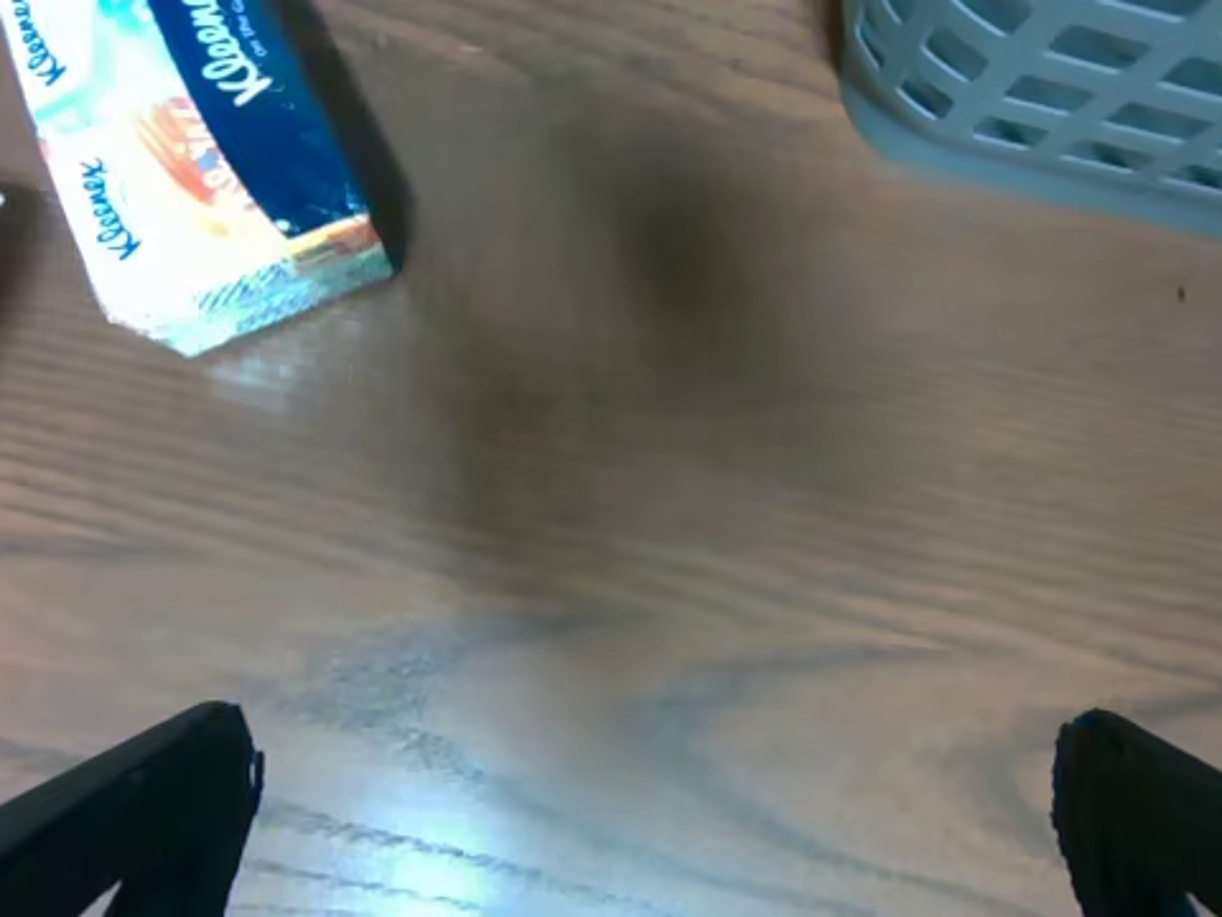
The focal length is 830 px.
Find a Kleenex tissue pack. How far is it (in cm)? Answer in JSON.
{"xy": [215, 177], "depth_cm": 22.3}
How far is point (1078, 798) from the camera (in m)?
0.089
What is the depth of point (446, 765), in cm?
25.6
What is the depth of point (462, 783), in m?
0.256
